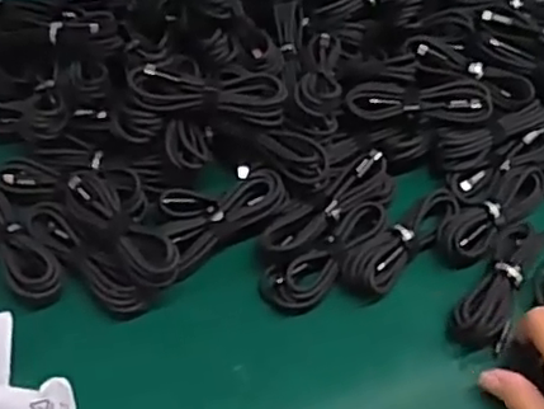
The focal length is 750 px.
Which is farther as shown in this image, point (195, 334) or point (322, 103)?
point (322, 103)

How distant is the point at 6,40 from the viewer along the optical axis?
0.621 meters

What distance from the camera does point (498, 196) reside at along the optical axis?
548mm

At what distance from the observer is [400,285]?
513 millimetres

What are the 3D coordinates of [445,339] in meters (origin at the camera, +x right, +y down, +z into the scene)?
(0.116, 0.090, 0.498)

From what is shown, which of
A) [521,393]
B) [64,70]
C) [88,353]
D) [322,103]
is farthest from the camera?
[64,70]

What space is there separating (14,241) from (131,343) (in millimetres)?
106

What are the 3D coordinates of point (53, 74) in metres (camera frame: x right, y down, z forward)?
(-0.174, -0.104, 0.601)

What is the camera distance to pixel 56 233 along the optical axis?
514mm

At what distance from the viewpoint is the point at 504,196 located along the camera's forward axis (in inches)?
21.54

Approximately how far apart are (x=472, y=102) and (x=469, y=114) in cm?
1.1

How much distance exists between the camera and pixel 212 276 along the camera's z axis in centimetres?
51.9

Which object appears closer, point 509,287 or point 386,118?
point 509,287

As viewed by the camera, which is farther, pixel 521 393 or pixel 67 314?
pixel 67 314

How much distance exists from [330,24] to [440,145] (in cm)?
15.1

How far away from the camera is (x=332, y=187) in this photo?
536 millimetres

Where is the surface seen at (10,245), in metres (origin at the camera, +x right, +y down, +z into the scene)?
(-0.174, 0.028, 0.503)

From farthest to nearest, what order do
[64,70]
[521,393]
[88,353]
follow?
[64,70] → [88,353] → [521,393]

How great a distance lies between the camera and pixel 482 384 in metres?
0.456

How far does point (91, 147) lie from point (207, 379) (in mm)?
207

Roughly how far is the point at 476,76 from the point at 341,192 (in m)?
0.179

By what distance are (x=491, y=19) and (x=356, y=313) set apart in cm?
30.3

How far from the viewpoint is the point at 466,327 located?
1.560ft
